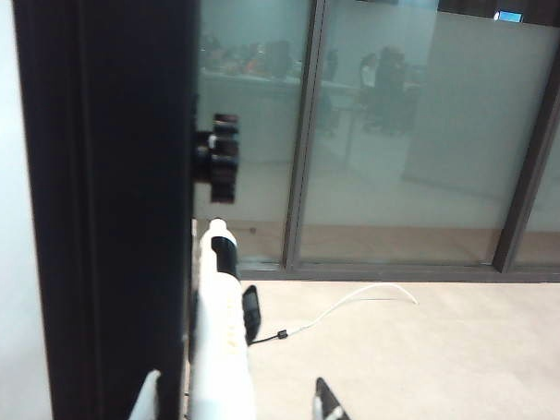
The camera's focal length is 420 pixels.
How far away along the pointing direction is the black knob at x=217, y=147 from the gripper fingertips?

2.9 cm

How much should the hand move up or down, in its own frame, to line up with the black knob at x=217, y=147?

4.6 cm up

